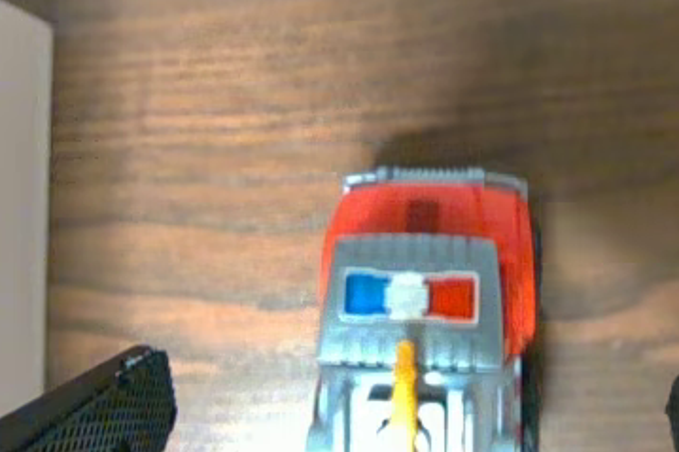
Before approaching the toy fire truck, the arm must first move 2 mm right and 32 mm down.
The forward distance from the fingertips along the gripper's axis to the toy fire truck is 24 mm.
